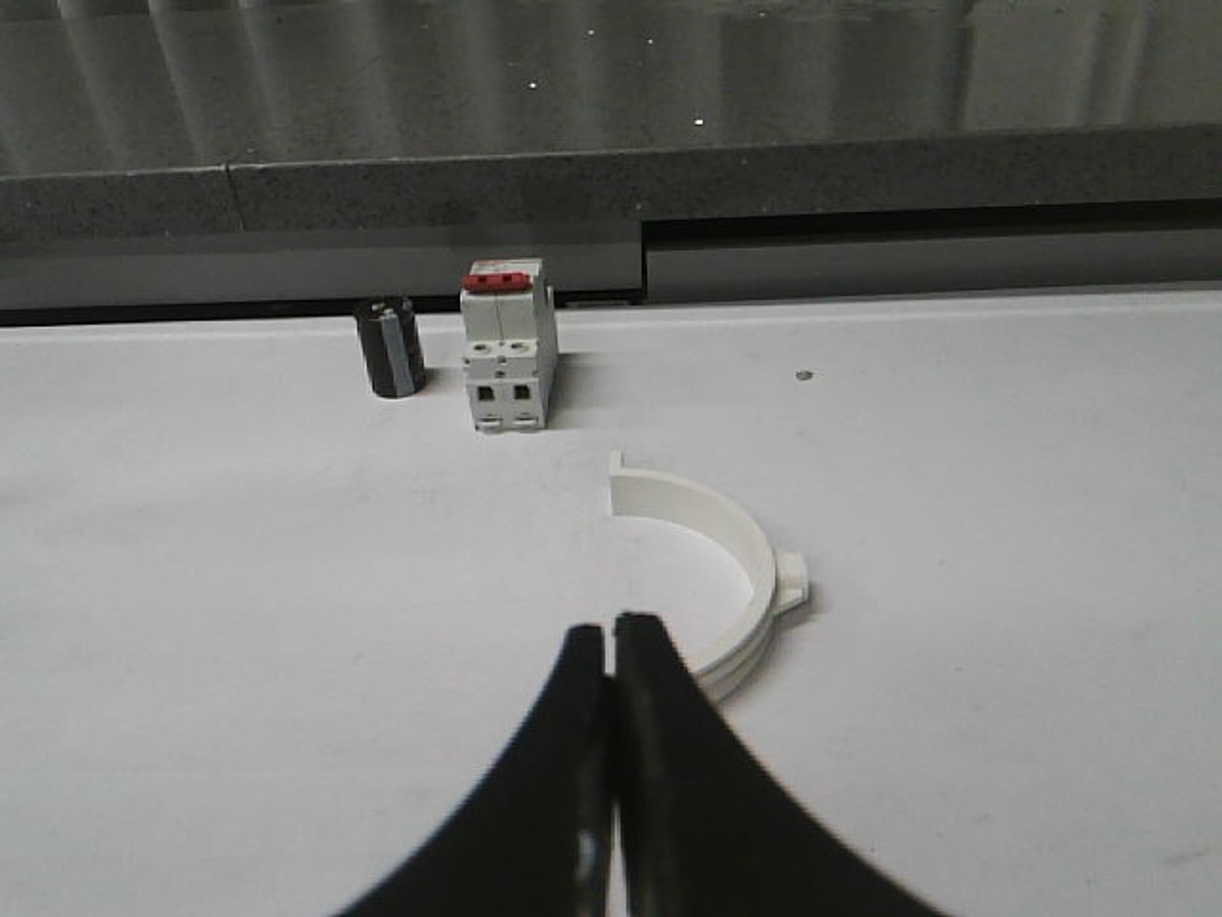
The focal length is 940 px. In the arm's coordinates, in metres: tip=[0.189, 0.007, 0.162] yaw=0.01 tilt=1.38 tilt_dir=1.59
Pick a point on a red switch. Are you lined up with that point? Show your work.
Red switch: at (516, 281)
Spot straight below the gripper: below the image
Offset right in the image ≈ -0.049 m
Offset up in the image ≈ 0.324 m
Image right, in the arm's axes = (cos(yaw), sin(yaw)) = (cos(0.01), sin(0.01)) = (1.000, 0.010)
Image up, in the arm's axes = (-sin(yaw), cos(yaw)) = (-0.010, 1.000)
Move = offset right * image right + offset up * image up = -0.049 * (1.000, 0.010) + 0.324 * (-0.010, 1.000) = (-0.052, 0.324) m
Target = tip + move = (0.189, 0.007) + (-0.052, 0.324) = (0.137, 0.331) m
Length of the move = sqrt((-0.052)^2 + 0.324^2) = 0.328 m
Lined up (within 0.02 m)? 0.328 >= 0.02, so no
